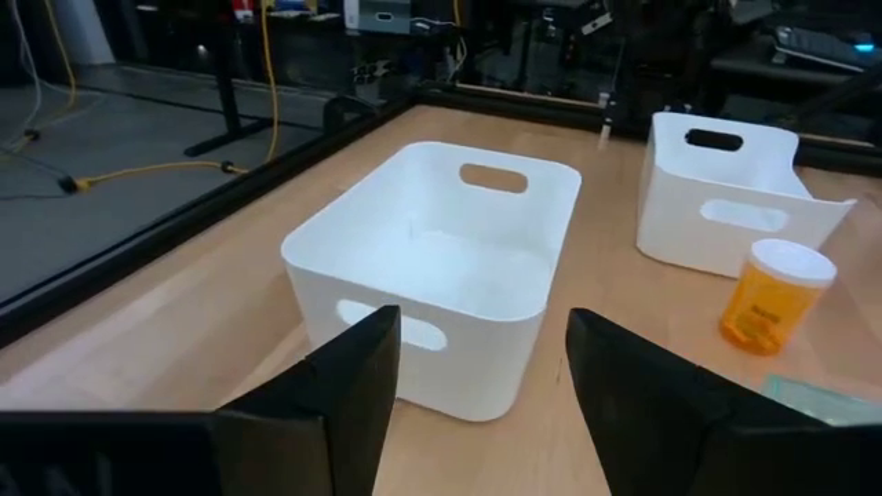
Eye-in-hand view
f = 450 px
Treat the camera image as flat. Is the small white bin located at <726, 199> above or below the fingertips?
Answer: above
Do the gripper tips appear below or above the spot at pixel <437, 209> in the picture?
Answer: below
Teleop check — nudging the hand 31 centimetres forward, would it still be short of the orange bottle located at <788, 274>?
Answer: no
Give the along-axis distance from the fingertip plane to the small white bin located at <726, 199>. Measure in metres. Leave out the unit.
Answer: 0.233
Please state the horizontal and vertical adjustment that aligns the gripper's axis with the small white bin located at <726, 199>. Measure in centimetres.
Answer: right: 20.2; down: 2.1
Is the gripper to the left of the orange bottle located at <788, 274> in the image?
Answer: yes
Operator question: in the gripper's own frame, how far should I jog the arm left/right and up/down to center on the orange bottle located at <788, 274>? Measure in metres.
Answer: right: 0.194; down: 0.047
